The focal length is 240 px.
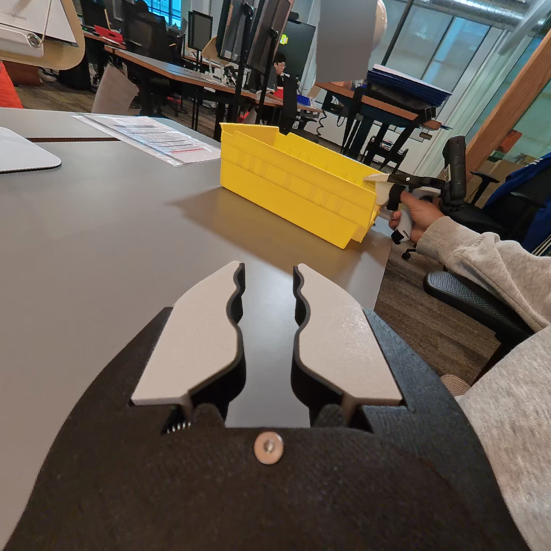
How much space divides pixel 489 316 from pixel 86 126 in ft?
2.662

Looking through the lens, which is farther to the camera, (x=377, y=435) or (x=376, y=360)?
(x=376, y=360)

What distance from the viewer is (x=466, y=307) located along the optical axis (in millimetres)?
352

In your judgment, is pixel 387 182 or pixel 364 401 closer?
pixel 364 401

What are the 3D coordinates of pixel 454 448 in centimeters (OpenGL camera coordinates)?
(3.9, -3.8, -5.3)

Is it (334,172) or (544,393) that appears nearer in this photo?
(544,393)

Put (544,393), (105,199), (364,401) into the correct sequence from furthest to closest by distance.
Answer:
1. (105,199)
2. (544,393)
3. (364,401)

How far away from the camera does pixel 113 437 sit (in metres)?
0.054

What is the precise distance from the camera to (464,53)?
4712mm

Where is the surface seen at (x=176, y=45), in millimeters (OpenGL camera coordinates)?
(-1364, 3184, -3445)

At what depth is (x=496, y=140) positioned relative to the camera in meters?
2.141

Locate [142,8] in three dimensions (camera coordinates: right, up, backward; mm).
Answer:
(-1565, 3135, -2939)

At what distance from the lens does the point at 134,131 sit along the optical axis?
581 millimetres

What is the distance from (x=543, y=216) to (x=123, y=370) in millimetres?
2544

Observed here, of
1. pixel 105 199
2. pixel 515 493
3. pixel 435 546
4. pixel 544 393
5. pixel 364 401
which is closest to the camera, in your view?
pixel 435 546

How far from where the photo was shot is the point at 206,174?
0.502m

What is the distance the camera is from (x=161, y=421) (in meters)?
0.057

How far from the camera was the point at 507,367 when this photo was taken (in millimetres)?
219

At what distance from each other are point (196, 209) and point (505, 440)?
1.353ft

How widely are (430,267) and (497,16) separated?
4977 mm

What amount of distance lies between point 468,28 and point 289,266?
7043mm

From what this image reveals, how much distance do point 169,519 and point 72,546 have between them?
0.015m

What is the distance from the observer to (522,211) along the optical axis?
1801 mm
